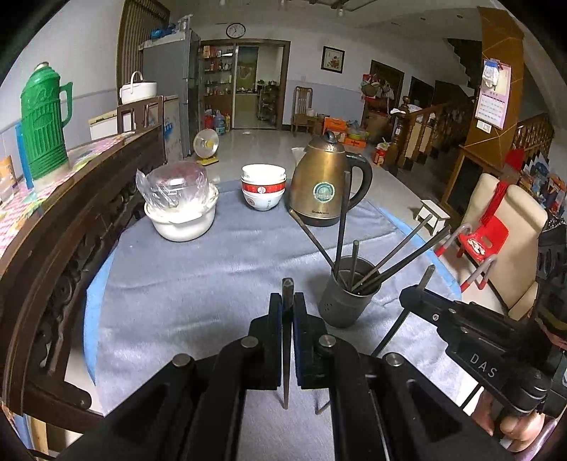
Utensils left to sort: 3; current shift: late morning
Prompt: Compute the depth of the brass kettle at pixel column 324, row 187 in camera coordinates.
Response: roughly 19.6 in

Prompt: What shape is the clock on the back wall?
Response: Round.

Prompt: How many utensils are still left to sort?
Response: 3 utensils.

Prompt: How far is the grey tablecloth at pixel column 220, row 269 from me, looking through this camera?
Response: roughly 16.7 in

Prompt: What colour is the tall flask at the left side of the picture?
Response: The flask is green.

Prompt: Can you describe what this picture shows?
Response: A black gripper reaches over a cloth-covered table holding bowls, an electric kettle and a container of long utensils, in a home with a fridge, a staircase and chairs in the background.

